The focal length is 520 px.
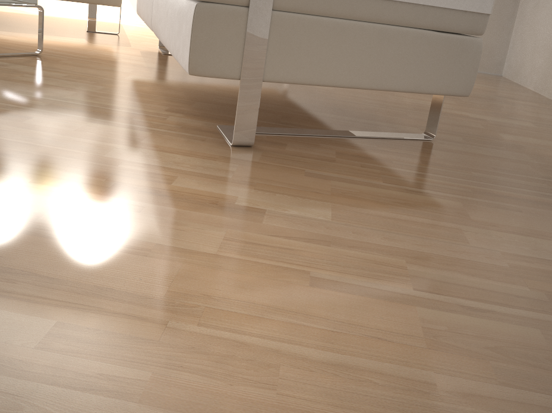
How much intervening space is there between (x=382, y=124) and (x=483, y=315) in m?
1.17

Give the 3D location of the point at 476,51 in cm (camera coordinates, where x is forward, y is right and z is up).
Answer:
(152, 61, 47)

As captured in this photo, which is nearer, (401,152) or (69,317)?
(69,317)

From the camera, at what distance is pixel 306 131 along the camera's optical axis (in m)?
1.64

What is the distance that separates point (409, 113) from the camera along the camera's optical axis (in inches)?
84.8

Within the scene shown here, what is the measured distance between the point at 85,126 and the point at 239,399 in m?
1.01

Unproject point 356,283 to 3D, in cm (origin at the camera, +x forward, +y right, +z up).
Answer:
(85, 13, -12)

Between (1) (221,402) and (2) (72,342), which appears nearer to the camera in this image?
(1) (221,402)

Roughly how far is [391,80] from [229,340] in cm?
102

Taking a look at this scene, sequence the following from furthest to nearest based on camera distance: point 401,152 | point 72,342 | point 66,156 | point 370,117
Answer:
point 370,117
point 401,152
point 66,156
point 72,342

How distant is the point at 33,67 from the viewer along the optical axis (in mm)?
1990

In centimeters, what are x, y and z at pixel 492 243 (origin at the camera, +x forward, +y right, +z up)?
(106, 43, -7)

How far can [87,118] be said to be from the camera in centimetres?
146

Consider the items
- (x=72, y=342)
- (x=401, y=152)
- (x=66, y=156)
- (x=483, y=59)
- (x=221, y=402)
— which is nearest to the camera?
(x=221, y=402)

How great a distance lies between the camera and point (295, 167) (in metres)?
1.32

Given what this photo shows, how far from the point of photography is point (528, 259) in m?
1.02

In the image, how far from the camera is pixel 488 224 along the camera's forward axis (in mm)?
1152

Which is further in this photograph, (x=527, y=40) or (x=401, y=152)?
(x=527, y=40)

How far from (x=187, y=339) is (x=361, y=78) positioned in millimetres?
988

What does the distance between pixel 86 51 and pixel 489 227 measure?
6.88ft

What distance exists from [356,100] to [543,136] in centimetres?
77

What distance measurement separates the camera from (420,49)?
4.78ft

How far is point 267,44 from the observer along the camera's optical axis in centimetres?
131
